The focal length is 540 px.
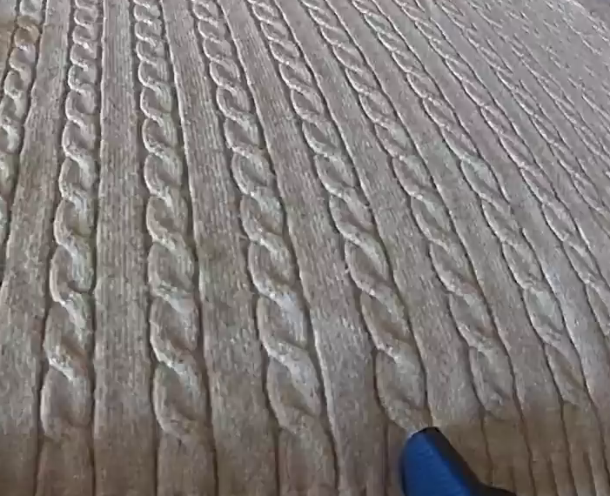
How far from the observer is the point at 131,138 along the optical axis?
0.538ft

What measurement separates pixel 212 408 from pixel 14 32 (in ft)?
0.628

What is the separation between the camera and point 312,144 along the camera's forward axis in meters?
0.176

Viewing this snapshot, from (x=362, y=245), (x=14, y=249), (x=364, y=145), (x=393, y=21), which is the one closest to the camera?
(x=14, y=249)

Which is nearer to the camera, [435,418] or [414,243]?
[435,418]

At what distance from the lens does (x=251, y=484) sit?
10.4 centimetres

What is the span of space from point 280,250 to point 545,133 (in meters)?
0.140

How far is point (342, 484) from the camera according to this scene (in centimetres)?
10.8

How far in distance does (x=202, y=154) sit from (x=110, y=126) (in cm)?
3.4

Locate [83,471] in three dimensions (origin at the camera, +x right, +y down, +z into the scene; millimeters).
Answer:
(-45, 47, 97)

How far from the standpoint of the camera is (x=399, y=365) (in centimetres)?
12.9

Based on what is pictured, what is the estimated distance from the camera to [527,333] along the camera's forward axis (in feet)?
0.466

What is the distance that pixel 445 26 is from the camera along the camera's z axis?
0.854ft

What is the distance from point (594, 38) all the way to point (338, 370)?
0.322 metres

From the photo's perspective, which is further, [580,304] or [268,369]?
[580,304]

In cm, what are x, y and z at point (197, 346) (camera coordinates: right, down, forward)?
(-2.5, 2.3, 12.2)

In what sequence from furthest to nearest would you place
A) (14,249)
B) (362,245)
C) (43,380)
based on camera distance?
(362,245)
(14,249)
(43,380)

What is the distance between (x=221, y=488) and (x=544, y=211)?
0.142 metres

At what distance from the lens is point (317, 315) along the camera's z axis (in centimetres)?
13.3

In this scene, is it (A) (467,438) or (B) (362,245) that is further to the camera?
(B) (362,245)

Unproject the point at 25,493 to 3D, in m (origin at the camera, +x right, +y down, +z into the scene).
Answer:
(-0.057, 0.052, 0.092)

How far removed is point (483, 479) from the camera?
11.3 cm

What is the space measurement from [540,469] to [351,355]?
58 mm
